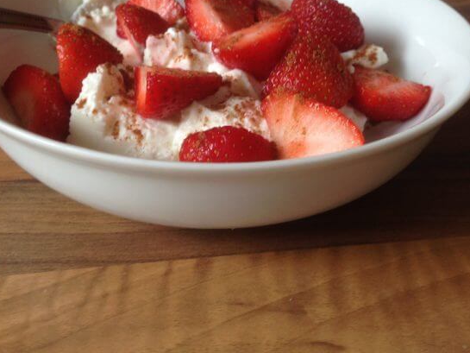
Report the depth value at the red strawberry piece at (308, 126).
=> 10.5 inches
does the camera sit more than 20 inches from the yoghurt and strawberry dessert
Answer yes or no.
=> No
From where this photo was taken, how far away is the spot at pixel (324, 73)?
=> 11.4 inches
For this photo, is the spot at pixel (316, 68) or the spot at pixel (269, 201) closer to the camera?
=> The spot at pixel (269, 201)
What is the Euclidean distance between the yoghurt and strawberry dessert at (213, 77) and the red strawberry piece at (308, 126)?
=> 1.6 inches
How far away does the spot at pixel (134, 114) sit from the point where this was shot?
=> 11.3 inches
